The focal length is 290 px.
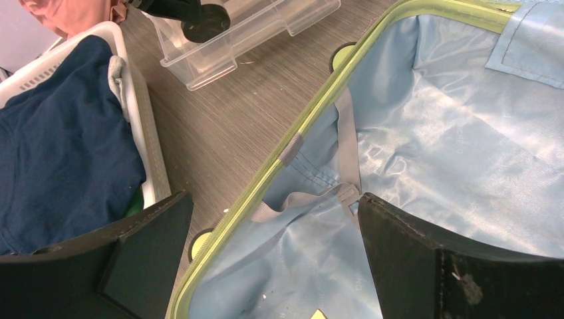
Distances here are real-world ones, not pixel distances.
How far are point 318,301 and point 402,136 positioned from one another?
0.220m

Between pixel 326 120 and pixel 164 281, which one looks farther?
pixel 326 120

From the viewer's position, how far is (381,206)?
4.71 inches

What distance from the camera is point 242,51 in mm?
443

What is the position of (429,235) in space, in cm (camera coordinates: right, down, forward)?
(4.6, 2.2, 8.7)

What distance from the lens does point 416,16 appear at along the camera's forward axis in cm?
29.4

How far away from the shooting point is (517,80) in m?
0.285

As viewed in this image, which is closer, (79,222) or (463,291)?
(463,291)

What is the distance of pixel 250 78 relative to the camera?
0.458 metres

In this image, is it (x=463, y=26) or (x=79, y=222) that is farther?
(x=79, y=222)

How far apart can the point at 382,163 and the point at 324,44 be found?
8.39 inches

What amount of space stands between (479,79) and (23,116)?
57.3cm

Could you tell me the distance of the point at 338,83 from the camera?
0.920 feet

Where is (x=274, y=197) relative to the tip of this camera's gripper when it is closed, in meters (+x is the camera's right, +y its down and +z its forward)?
(-0.001, 0.017, 0.146)

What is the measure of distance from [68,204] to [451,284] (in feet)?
1.288

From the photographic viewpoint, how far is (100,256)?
0.245 ft

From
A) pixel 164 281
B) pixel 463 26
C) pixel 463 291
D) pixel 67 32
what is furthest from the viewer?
pixel 67 32

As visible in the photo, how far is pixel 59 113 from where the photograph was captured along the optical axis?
361 mm

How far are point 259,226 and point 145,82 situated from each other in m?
0.360

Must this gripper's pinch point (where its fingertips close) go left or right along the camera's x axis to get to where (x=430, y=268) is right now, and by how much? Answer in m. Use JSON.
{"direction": "right", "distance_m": 0.045}

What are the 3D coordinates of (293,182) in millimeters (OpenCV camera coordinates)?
(16, 21, 314)

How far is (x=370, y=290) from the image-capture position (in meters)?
0.305

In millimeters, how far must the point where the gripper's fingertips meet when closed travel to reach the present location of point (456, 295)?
94

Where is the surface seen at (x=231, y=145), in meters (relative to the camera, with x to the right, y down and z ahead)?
(-0.070, -0.026, 0.432)

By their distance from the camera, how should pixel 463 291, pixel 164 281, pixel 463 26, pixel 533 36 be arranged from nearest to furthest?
pixel 463 291
pixel 164 281
pixel 533 36
pixel 463 26

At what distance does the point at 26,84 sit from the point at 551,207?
732 millimetres

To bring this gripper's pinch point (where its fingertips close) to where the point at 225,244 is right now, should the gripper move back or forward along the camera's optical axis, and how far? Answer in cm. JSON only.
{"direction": "forward", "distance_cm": 12.5}
